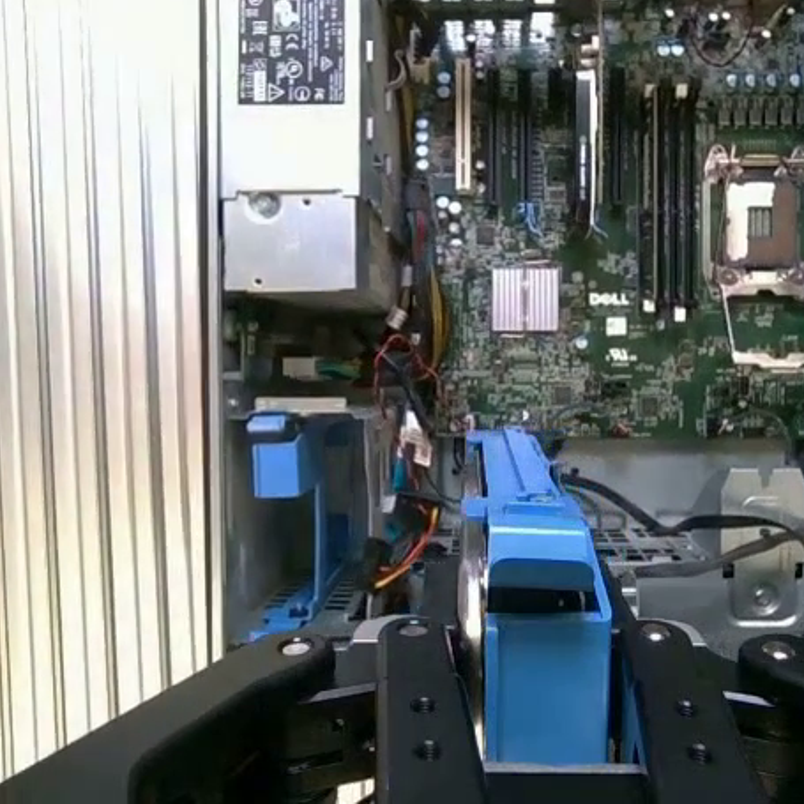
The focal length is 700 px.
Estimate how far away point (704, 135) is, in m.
0.461
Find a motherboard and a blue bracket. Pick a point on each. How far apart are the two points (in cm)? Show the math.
Motherboard: at (665, 177), depth: about 45.9 cm
Blue bracket: at (546, 654), depth: about 11.0 cm
Difference in the image plane: about 21.6 cm
Depth difference = 45.9 - 11.0 = 34.9 cm
Distance = sqrt(difference in the image plane^2 + depth difference^2) = sqrt(21.6^2 + 34.9^2) = 41.0 cm
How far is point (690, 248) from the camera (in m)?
0.461
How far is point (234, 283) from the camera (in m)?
0.327
